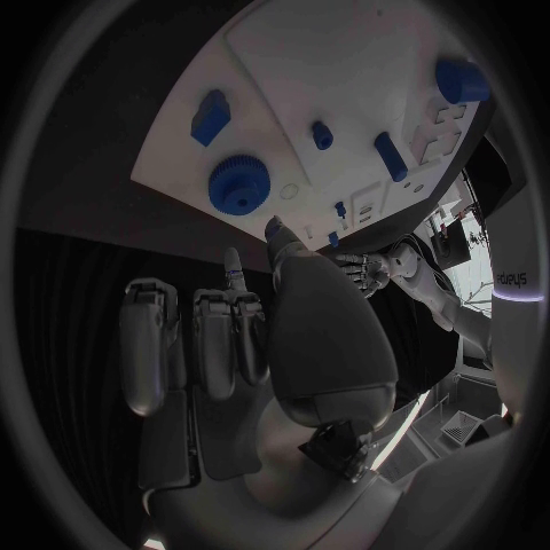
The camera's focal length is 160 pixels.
Q: Distance of the spot at (321, 236) from the lens?
A: That's 12.7 inches.
Q: Depth to the spot at (297, 204), please.
A: It's about 7.8 inches away.
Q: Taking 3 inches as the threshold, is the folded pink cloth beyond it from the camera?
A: No folded pink cloth in view, so I can't say.
Q: Give a pixel on the gear, and its distance along the optical axis in inches.
A: (237, 185), 4.7 inches
